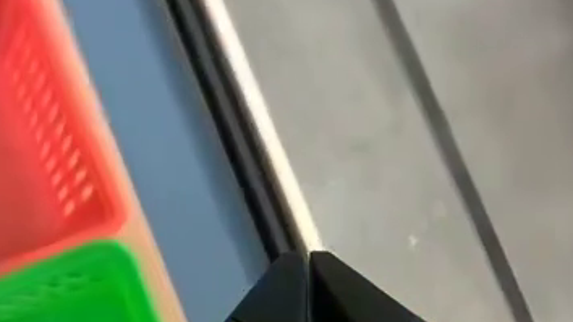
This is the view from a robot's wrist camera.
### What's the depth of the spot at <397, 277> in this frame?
1396 millimeters.

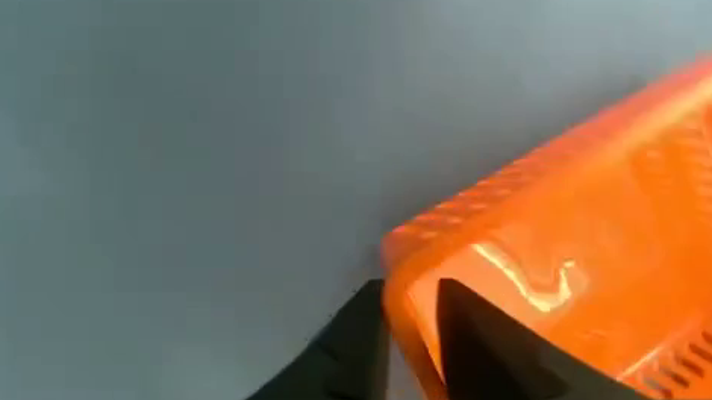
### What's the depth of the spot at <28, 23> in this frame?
130 millimeters.

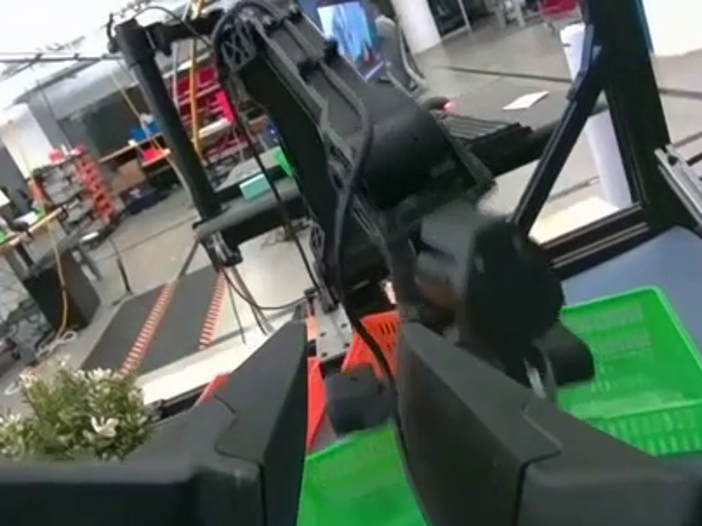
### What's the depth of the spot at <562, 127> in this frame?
639 millimeters.

